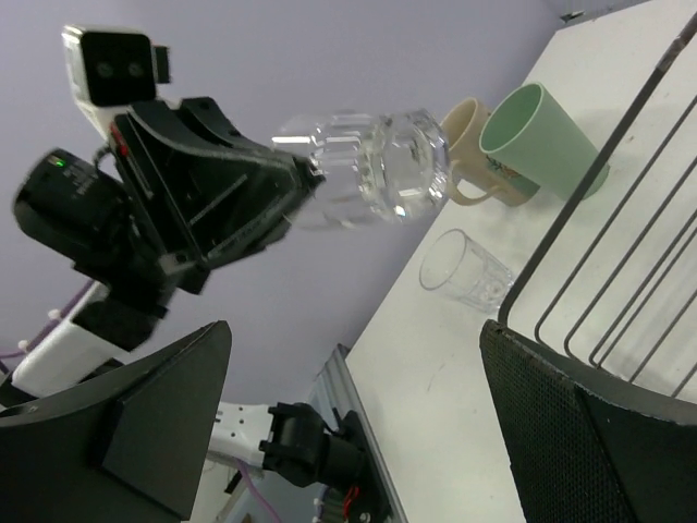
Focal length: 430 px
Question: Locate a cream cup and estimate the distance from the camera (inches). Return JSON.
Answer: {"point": [467, 136], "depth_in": 20.2}

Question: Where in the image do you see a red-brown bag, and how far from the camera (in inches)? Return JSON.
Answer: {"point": null, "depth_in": null}

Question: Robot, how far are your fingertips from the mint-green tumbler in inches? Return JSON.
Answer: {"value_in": 14.6}

